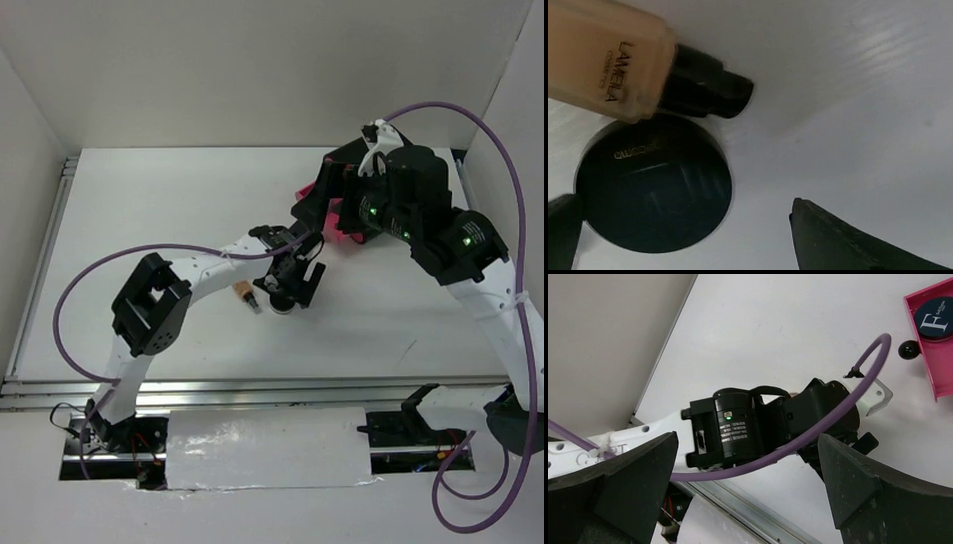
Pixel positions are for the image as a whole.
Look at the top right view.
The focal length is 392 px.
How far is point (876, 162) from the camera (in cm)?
18.2
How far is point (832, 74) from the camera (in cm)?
15.9
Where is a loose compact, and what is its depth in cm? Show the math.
Position in the image: (653, 196)
Edge pixels: (582, 204), (728, 166)
Span in pixels = √((728 − 582)² + (204 − 166)²) = 151 px
Real span ≈ 5.9 cm
Depth = focal length × real span / span in pixels = 392 × 5.9 / 151 = 15.3 cm
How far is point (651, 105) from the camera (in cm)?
13.2
